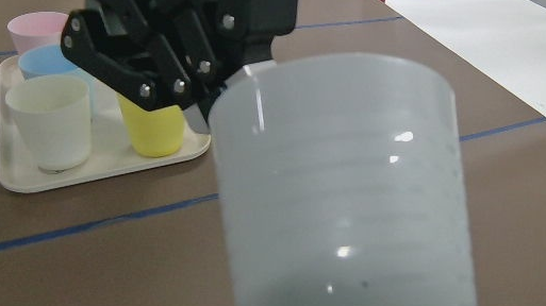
Actual length of the cup at x=49, y=106, please. In millimeters, please.

102 mm

Find the distance between the cup at x=49, y=106 and the camera. In millimeters, please.

526 mm

